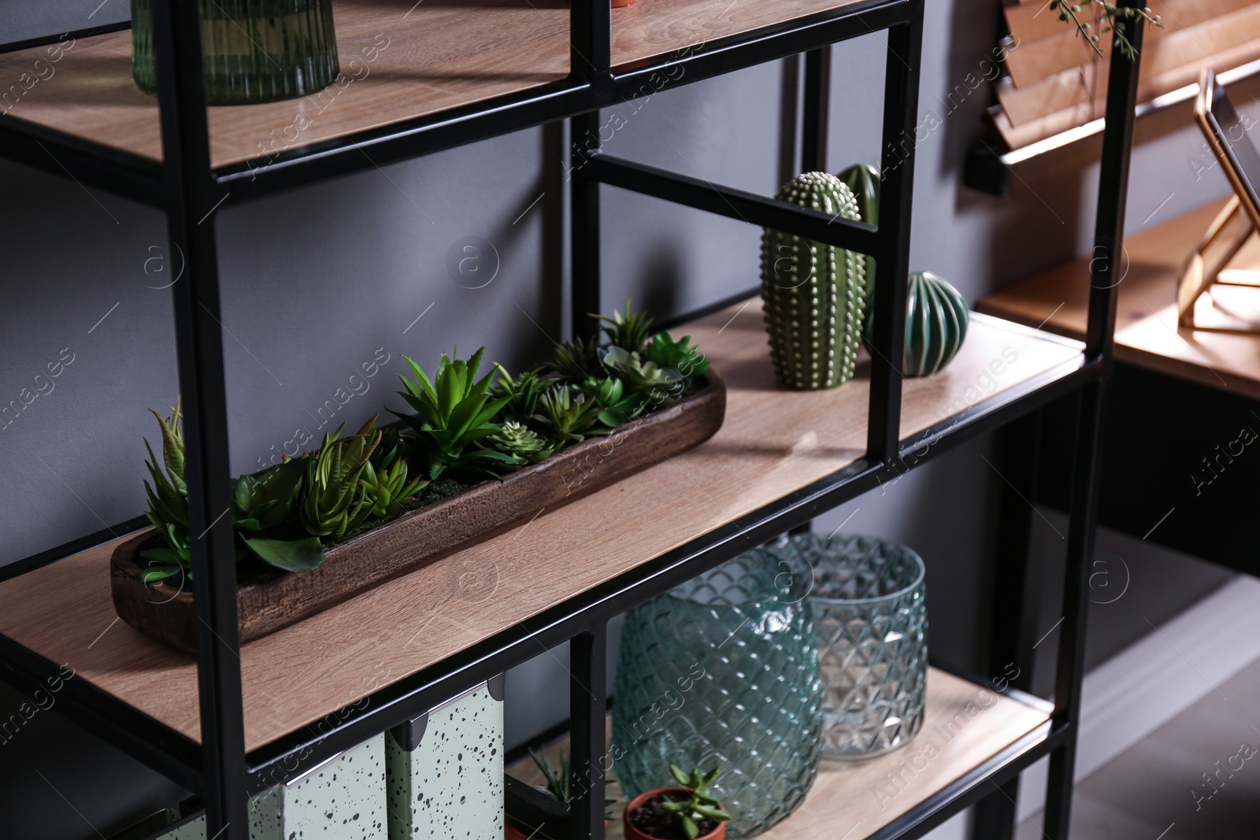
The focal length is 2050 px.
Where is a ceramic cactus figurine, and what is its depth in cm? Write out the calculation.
Pixel: (814, 291)
Endpoints: (814, 172), (814, 390)
Size in the image = 390 - 172 = 218 px
Real size ~ 16.2 cm
Depth = focal length * real size / size in the image = 2050 * 16.2 / 218 = 152.3 cm
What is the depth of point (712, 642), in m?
1.517
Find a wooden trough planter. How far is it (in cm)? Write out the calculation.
Pixel: (417, 527)
Endpoints: (135, 627), (724, 411)
Size in the image = sqrt((724 - 135)**2 + (627 - 411)**2) = 627 px
Real size ~ 39.1 cm
Depth = focal length * real size / size in the image = 2050 * 39.1 / 627 = 127.8 cm
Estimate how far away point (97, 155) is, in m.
1.039
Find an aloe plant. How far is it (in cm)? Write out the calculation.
Pixel: (168, 503)
Endpoints: (168, 577), (176, 399)
Size in the image = sqrt((176 - 168)**2 + (577 - 399)**2) = 178 px
Real size ~ 10.3 cm
Depth = focal length * real size / size in the image = 2050 * 10.3 / 178 = 118.6 cm
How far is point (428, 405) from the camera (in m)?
1.311
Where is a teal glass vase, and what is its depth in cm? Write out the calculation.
Pixel: (866, 640)
Endpoints: (850, 534), (881, 753)
Size in the image = sqrt((881 - 850)**2 + (753 - 534)**2) = 221 px
Real size ~ 18.0 cm
Depth = focal length * real size / size in the image = 2050 * 18.0 / 221 = 167.0 cm
